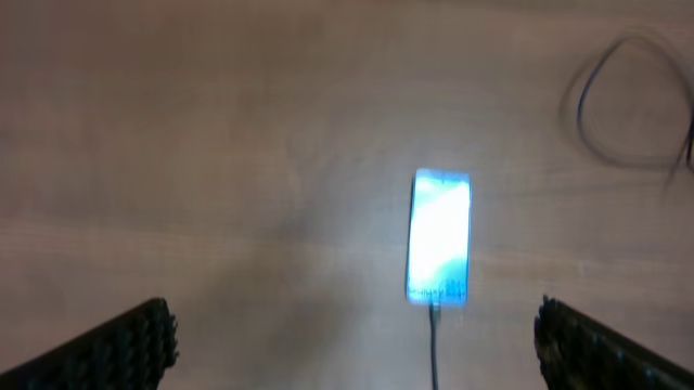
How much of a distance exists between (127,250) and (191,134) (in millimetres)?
168

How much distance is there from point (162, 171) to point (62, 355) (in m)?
0.45

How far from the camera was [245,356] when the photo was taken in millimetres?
421

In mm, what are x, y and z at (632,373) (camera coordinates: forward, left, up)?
(61, -50, -31)

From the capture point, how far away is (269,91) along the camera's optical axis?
486 millimetres

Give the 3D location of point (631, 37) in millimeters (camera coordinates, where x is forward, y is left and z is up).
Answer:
(520, -423, 236)

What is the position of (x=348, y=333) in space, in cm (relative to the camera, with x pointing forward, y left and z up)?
(42.9, -0.1, -16.7)

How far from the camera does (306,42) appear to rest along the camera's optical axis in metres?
0.50

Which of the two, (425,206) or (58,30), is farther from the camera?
(58,30)

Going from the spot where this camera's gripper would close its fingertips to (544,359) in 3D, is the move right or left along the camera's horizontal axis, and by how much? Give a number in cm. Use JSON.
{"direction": "right", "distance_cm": 4.8}

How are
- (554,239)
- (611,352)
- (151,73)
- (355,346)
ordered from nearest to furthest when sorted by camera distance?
(611,352), (355,346), (554,239), (151,73)

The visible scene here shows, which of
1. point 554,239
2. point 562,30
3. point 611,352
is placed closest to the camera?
point 611,352

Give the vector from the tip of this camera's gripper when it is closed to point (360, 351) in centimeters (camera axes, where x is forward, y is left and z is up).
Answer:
(33.0, -1.6, -15.5)

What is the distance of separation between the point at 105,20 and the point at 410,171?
19.13 inches

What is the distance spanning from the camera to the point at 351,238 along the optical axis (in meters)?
0.45

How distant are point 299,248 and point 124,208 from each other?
0.23 meters

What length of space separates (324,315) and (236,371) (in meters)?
0.12

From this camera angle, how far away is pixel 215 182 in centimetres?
45.9

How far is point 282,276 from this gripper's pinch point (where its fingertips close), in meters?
0.36

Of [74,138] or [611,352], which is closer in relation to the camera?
[611,352]

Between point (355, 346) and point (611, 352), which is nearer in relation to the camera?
point (611, 352)

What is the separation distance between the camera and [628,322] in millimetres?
440

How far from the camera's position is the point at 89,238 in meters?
0.44

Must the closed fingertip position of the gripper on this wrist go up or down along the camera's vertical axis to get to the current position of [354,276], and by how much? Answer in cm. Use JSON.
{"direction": "down", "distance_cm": 6.8}

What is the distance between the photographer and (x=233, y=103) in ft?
1.58

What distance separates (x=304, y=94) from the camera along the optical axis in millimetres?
487

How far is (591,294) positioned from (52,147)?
0.73 m
